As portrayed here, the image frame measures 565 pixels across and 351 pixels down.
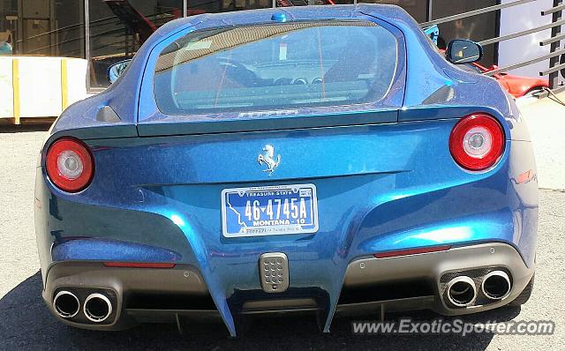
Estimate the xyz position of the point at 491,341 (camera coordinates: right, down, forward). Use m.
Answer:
(0.96, 0.76, 3.15)

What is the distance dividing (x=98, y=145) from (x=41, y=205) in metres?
0.38

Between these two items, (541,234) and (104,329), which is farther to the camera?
(541,234)

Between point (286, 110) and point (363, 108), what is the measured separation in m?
0.30

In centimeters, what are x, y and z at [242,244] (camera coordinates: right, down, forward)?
(-15, 25, 252)

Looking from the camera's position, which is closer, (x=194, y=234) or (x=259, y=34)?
(x=194, y=234)

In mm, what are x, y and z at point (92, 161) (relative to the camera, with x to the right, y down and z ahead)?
(-739, -53, 2668)

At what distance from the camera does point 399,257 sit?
2518 mm

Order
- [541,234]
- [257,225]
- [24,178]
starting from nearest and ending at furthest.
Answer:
1. [257,225]
2. [541,234]
3. [24,178]

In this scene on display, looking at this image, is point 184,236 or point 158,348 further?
point 158,348

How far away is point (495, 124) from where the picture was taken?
2.63m

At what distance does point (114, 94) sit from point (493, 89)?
1.64 meters

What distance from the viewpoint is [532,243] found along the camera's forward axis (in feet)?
9.11

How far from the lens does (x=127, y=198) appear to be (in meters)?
2.60

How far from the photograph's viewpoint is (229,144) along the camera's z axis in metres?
2.56

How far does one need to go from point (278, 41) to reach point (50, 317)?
73.7 inches

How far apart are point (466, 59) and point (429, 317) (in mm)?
1500

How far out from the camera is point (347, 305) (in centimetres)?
261

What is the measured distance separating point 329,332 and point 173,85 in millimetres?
1367

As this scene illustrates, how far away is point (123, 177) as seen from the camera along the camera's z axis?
8.58 feet

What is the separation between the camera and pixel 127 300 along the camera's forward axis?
265 centimetres

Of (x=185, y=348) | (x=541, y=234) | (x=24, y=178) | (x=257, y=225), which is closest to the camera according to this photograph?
(x=257, y=225)

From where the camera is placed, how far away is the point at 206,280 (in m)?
2.54
